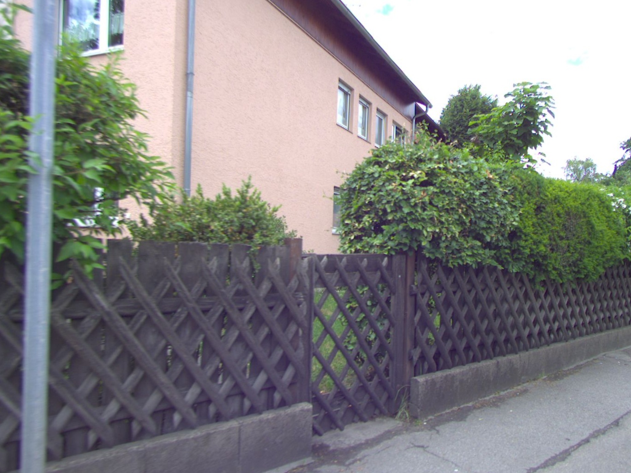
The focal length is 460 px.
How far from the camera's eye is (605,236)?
4874mm

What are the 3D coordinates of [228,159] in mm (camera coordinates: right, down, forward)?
(-1463, -1254, 7911)

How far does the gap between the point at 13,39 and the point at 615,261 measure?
20.8ft

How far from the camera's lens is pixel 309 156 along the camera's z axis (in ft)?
33.6

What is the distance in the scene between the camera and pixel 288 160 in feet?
31.3

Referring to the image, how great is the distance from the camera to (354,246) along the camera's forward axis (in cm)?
390

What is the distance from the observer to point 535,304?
4605 millimetres

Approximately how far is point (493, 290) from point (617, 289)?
2.83m

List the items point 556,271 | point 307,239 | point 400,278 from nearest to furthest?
point 307,239 → point 400,278 → point 556,271

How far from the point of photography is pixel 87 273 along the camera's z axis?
2.14m

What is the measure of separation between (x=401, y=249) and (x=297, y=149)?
6665mm

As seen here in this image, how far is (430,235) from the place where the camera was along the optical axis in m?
3.84

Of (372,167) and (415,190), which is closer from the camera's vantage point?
(415,190)

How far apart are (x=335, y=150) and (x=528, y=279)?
24.6 ft

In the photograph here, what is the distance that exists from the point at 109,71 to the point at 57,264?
3.51 ft

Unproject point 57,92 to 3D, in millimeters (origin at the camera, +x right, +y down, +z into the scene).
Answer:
(-1144, -618, 2142)

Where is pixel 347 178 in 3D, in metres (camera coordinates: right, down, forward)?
(0.29, -0.49, 4.06)

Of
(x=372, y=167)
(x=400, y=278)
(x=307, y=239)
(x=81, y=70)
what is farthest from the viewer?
(x=372, y=167)

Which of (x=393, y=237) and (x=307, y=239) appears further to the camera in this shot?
(x=393, y=237)

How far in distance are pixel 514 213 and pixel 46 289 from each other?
144 inches

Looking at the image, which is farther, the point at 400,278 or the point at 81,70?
the point at 400,278

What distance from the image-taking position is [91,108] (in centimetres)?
224

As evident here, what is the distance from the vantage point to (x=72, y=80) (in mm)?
2251
